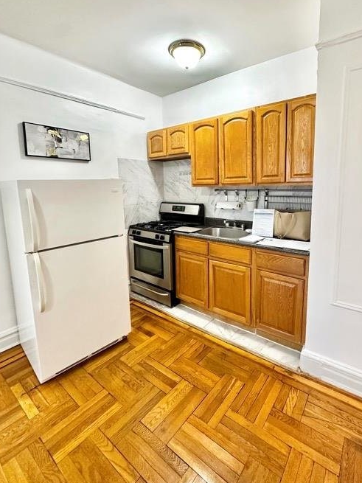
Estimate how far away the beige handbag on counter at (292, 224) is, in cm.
221.9
